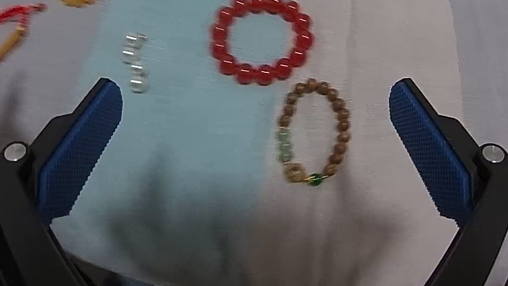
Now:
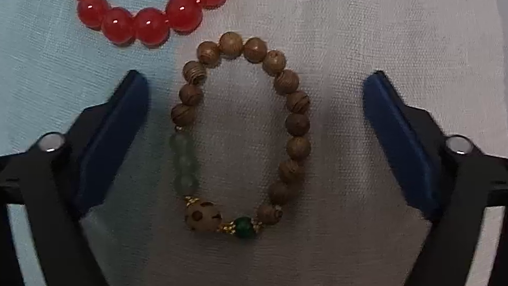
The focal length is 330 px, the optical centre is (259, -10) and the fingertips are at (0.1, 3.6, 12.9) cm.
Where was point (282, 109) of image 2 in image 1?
[335, 118]
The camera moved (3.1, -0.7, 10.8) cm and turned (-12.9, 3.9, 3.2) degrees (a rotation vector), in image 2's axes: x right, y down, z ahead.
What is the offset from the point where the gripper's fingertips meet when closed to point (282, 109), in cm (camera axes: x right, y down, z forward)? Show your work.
Same point in image 1: (335, 118)
Lens distortion: too large to triangulate
Depth ≈ 10.6 cm
Right of the camera ≈ 0.8 cm
Down from the camera ≈ 4.0 cm
Offset = (right, down, depth) - fingertips = (0.8, 4.0, 10.6) - (0.1, 3.6, 12.9) = (0.7, 0.4, -2.3) cm
Is that point where the fingertips would close? yes
